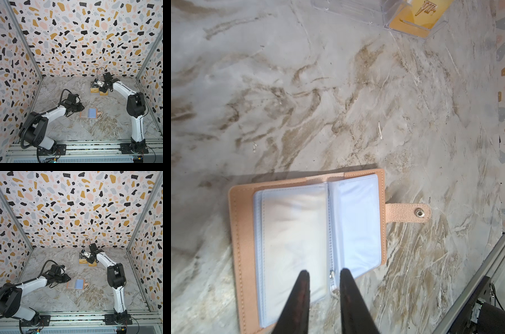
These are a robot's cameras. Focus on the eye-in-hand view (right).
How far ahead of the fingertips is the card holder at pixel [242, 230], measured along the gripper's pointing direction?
4.0 cm
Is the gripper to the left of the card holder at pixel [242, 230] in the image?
No
